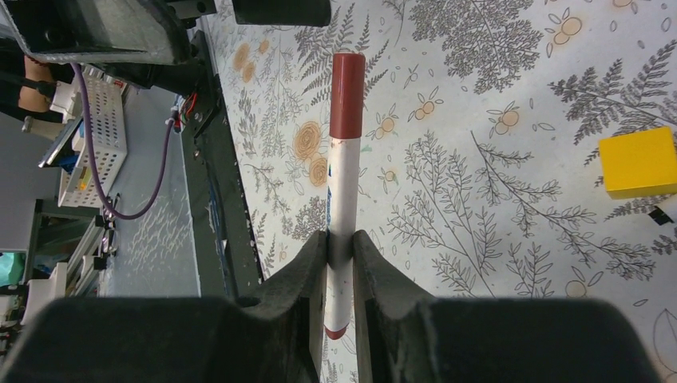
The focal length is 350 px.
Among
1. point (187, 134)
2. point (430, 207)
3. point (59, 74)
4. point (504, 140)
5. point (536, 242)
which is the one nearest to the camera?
point (536, 242)

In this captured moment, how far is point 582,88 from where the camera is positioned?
0.190 metres

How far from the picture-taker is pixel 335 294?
0.150 m

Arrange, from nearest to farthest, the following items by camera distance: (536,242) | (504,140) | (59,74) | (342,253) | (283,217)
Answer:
1. (342,253)
2. (536,242)
3. (504,140)
4. (283,217)
5. (59,74)

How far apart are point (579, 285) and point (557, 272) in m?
0.011

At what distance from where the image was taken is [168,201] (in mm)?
561

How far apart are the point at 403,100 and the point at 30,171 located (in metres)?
2.481

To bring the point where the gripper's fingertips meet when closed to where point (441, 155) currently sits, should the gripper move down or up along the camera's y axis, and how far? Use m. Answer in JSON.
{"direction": "up", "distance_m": 0.046}

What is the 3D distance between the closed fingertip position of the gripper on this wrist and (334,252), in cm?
0.9

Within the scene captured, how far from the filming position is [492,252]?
0.209 meters

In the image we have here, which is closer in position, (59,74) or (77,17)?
(77,17)

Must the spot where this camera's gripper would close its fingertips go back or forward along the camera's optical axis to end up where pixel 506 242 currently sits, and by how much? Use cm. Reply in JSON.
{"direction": "forward", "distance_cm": 5.5}

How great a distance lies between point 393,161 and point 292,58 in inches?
7.87

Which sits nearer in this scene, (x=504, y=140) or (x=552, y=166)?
(x=552, y=166)

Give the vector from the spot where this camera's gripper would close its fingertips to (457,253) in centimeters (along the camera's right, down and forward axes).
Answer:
(7.6, 1.9, 7.4)

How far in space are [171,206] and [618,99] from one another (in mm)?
563

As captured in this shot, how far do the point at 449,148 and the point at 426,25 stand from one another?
0.347ft

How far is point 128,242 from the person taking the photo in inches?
26.19

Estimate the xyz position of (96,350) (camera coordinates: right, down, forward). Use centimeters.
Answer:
(-2.3, 1.4, 3.2)

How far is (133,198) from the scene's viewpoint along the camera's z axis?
0.691 metres

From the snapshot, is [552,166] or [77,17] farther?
[552,166]

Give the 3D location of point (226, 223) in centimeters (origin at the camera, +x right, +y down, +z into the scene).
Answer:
(-14.2, 3.4, 42.5)

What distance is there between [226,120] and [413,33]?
292mm

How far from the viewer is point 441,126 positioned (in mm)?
246

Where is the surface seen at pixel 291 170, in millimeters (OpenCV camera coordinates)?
(-51, -26, 356)

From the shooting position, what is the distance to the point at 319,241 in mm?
126

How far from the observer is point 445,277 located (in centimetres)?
22.7
